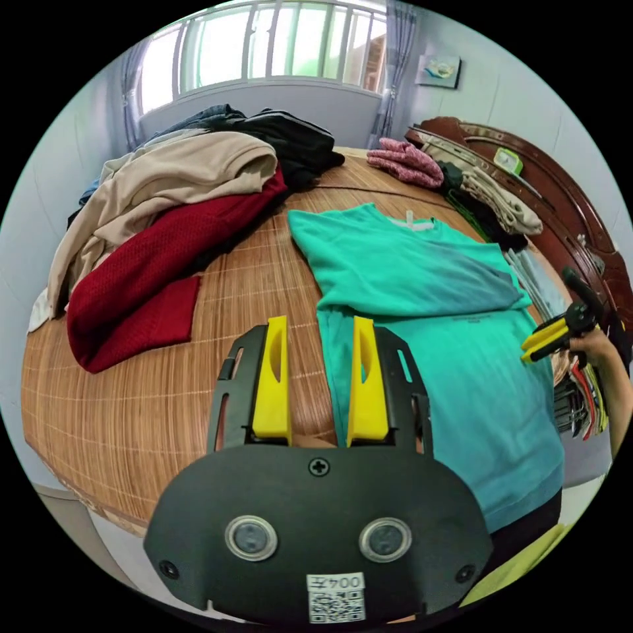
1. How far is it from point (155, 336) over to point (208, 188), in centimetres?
~29.7 cm.
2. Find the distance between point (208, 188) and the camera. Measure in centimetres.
~27.7 cm.
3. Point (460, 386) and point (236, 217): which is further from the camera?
Point (236, 217).
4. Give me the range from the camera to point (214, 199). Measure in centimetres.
~28.2 cm.
